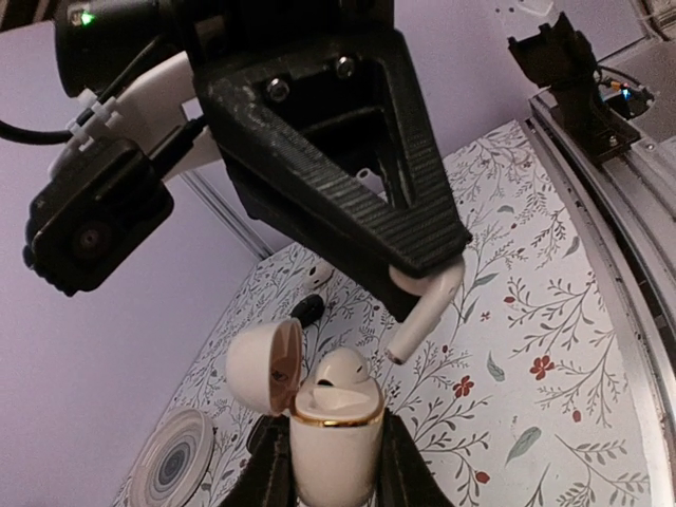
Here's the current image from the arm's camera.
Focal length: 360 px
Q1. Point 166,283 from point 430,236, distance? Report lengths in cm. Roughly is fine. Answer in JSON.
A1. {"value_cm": 75}

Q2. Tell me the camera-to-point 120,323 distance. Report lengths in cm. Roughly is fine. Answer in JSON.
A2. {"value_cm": 60}

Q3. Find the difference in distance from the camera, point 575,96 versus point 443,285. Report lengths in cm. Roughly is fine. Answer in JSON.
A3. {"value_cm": 26}

